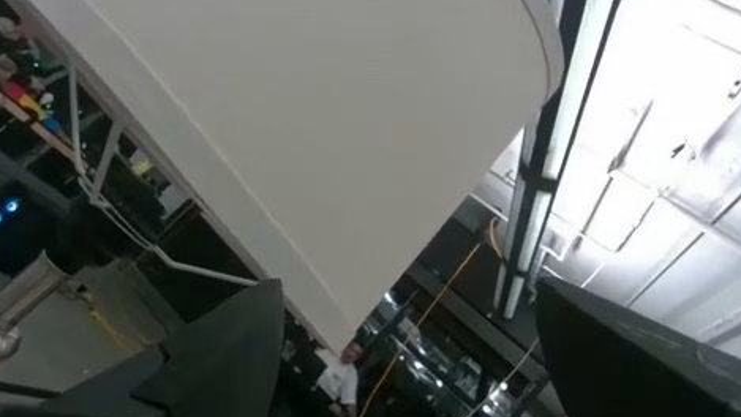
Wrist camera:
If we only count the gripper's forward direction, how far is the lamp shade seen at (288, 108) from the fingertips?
0.105 meters
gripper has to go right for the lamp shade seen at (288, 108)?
nope
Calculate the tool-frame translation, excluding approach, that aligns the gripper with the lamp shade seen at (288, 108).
left 0.042 meters; up 0.024 meters
